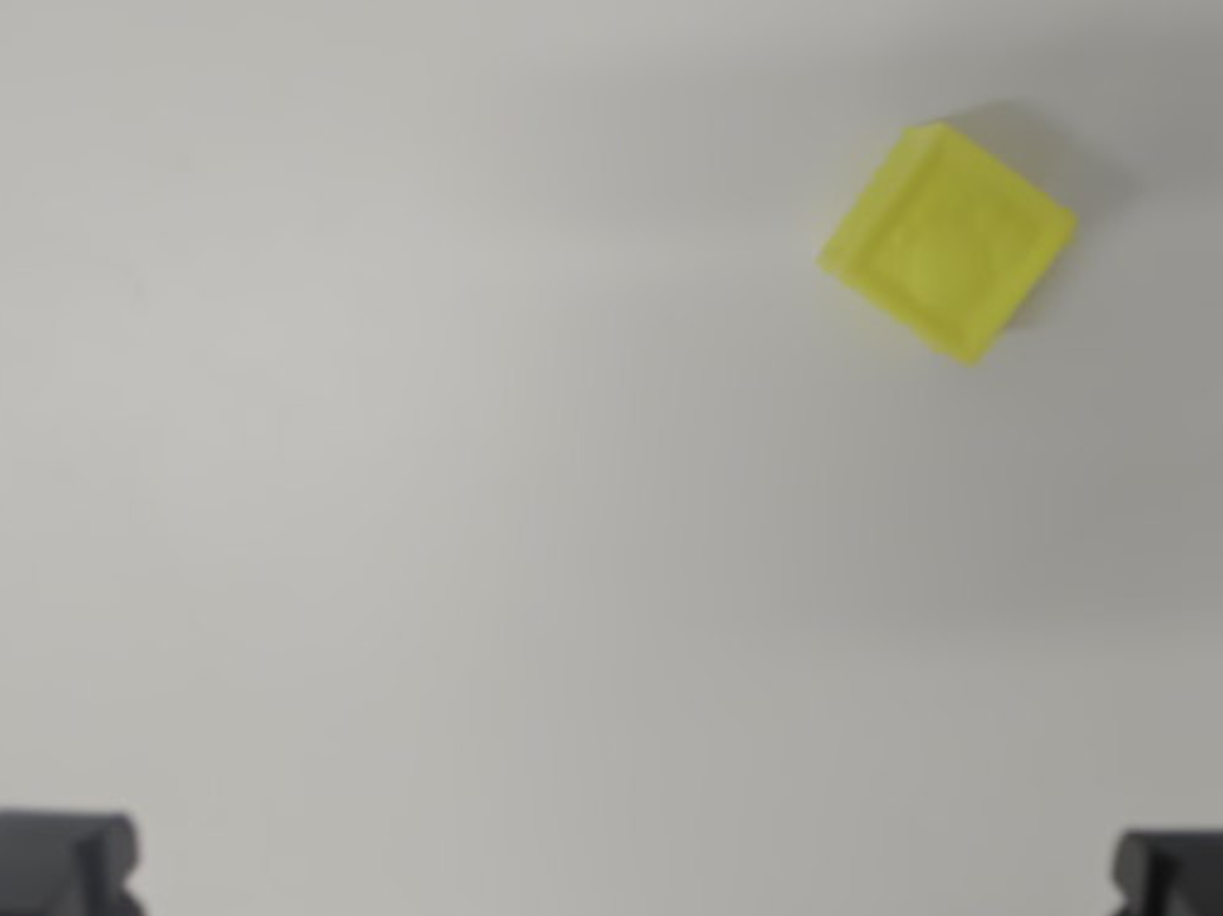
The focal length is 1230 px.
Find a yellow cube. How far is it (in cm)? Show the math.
Position in the image: (948, 237)
Endpoints: (871, 185), (1026, 295)
Apparent span = √((1026 - 871)² + (295 - 185)²) = 190 px
True span ≈ 5.9 cm
Depth = focal length · true span / apparent span = 1230 · 5.9 / 190 = 38.2 cm
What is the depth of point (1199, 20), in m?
0.413
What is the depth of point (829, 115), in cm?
42.2
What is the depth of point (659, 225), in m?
0.433
